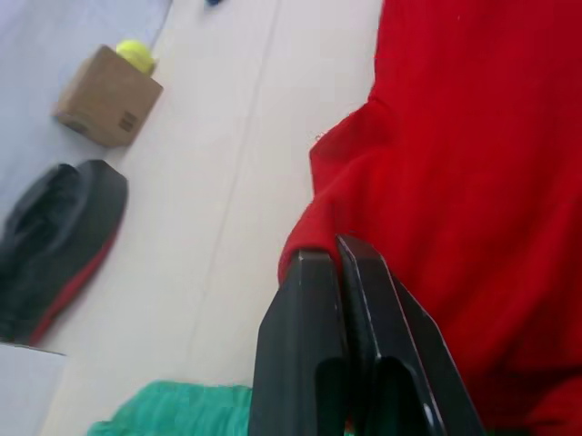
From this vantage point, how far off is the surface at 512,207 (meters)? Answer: Close to 0.090 m.
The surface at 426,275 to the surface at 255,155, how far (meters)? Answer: I'd say 0.222 m.
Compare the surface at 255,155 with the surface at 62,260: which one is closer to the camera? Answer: Looks like the surface at 255,155.
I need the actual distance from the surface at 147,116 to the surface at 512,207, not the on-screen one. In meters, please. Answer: Looks like 0.526 m.
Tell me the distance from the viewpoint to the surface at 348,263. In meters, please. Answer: 0.075 m.
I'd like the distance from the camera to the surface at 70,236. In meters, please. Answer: The depth is 0.365 m.
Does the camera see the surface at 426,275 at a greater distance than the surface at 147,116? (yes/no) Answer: no
